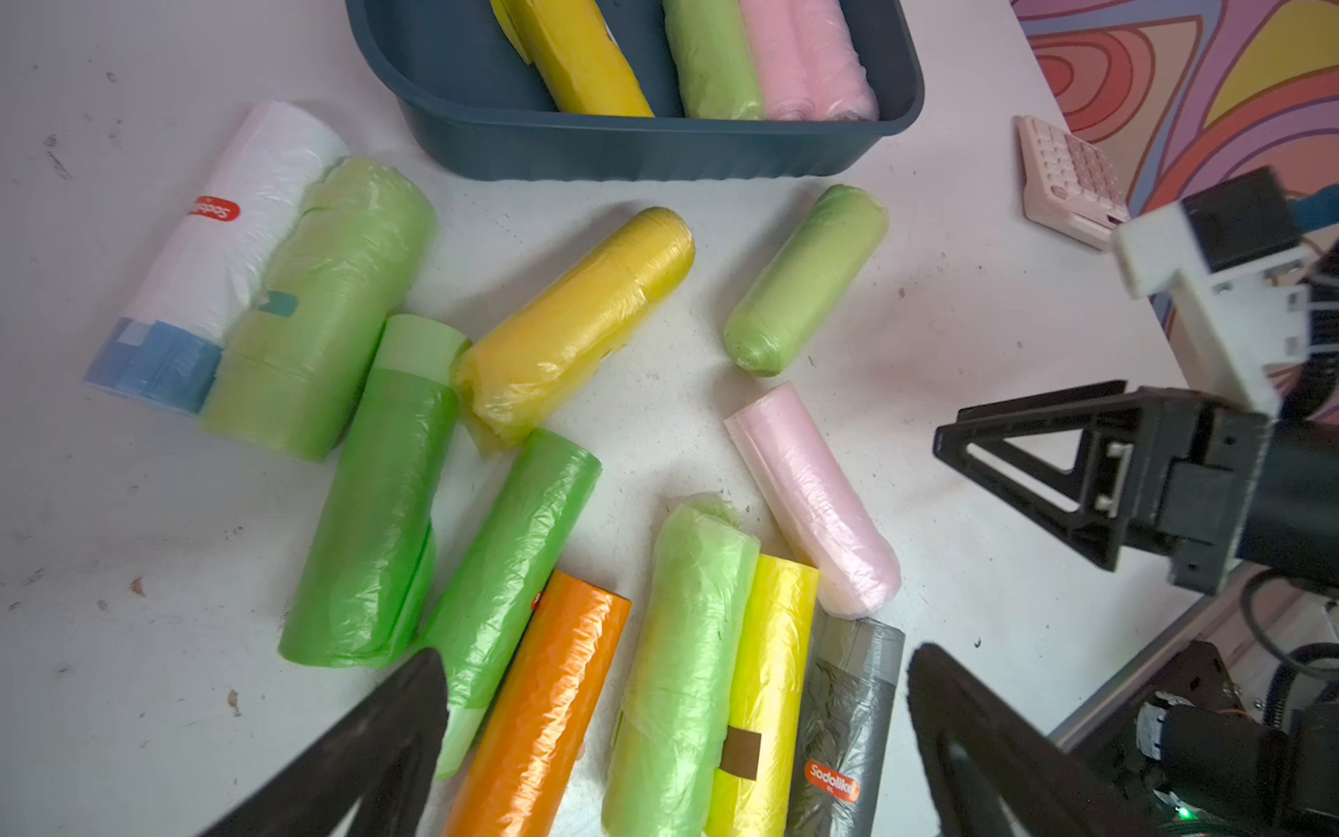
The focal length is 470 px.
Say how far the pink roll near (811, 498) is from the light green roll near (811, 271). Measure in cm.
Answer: 13.5cm
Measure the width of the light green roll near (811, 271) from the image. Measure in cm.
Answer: 5.0cm
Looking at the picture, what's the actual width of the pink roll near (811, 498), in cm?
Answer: 4.7cm
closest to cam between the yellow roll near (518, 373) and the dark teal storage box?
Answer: the yellow roll
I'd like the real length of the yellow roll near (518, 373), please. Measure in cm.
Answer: 15.6cm
